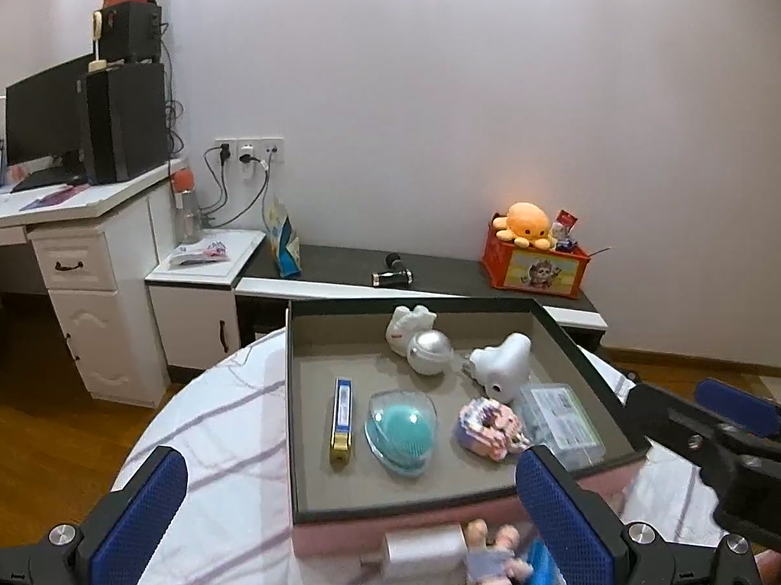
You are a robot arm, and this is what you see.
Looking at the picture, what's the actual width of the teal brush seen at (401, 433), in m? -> 0.05
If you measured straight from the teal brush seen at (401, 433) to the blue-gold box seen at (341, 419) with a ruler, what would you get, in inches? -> 2
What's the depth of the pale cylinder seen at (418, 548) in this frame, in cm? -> 21
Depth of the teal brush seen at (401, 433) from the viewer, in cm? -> 29
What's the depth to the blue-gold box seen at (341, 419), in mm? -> 310
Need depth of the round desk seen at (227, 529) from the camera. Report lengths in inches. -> 10
